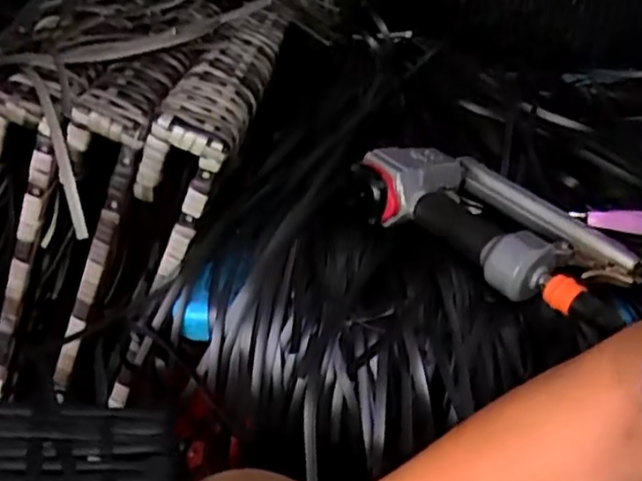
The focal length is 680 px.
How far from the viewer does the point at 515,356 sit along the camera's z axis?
1.763 ft

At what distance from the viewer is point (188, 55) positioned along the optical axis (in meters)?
0.70

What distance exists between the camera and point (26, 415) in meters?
0.49

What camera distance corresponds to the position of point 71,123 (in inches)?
23.03

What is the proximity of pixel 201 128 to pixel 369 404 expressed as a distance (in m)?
0.27

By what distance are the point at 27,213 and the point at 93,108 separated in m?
0.15

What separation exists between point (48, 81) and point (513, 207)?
1.475 ft

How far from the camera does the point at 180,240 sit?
620 mm

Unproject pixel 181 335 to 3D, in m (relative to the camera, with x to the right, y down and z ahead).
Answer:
(-0.124, 0.084, 0.603)

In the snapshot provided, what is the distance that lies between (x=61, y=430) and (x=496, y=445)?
0.31m

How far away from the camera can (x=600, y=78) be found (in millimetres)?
940

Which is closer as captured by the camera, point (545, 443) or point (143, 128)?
point (545, 443)

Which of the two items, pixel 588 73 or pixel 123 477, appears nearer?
pixel 123 477

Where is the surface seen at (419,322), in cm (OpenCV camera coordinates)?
(7.7, 6.4, 52.5)

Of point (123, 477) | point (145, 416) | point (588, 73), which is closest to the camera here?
point (123, 477)

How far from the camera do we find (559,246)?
0.58 meters

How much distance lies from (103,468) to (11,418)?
0.07 metres

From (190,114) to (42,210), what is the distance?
0.658ft

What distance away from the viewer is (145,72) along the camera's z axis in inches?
25.37

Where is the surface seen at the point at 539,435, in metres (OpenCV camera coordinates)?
(0.124, 0.111, 0.377)

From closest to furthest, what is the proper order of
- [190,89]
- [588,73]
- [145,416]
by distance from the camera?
[145,416]
[190,89]
[588,73]

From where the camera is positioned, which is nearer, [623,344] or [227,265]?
[623,344]

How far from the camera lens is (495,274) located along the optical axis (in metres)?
0.55
